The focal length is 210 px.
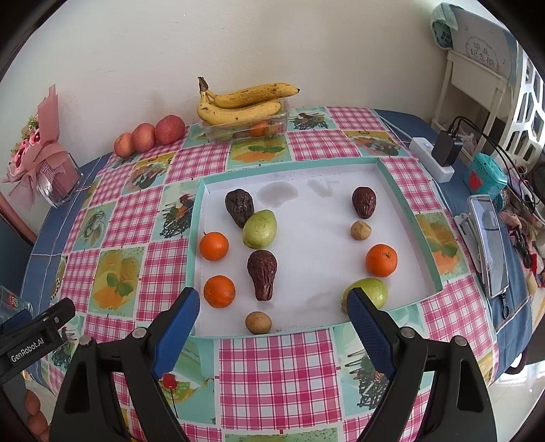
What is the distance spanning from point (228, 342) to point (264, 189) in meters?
0.219

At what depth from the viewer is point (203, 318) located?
8.63 inches

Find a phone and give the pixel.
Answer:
[491, 245]

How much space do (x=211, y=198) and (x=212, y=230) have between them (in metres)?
0.063

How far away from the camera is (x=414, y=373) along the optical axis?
1.75 inches

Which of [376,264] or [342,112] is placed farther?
[342,112]

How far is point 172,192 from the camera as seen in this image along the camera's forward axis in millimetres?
338

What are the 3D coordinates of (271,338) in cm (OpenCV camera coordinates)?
(0.0, 11.2, 20.3)

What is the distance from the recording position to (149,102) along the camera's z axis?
1.358ft

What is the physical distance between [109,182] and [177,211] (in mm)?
273

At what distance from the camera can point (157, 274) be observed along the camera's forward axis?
25.6cm

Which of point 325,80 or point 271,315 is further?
point 325,80

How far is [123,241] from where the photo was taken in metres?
0.294

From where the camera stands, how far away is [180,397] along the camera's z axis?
16.2 cm

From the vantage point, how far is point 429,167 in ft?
1.035

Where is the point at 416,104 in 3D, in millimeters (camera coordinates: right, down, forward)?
(449, -402, 439)

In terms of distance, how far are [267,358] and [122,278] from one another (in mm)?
242

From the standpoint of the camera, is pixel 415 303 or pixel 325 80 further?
pixel 325 80
